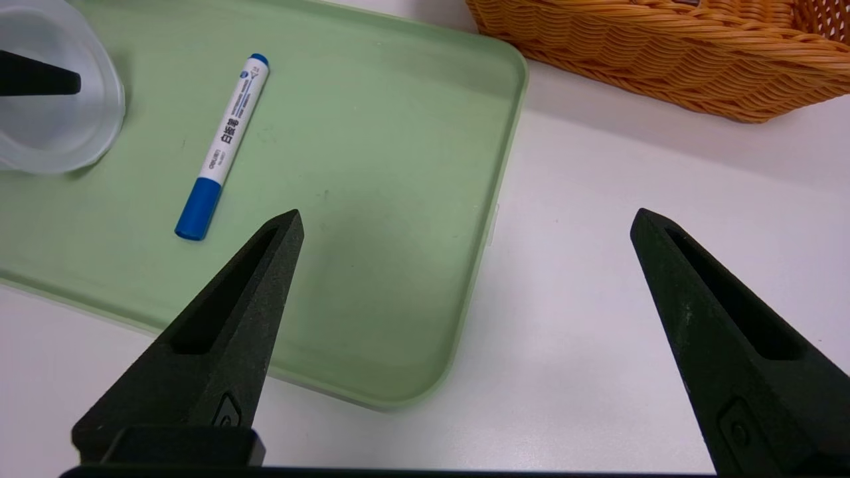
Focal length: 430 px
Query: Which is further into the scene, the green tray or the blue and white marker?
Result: The green tray
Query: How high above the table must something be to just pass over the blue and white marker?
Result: 1.9 centimeters
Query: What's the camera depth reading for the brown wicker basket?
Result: 24.1 centimeters
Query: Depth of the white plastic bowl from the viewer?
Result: 26.1 centimeters
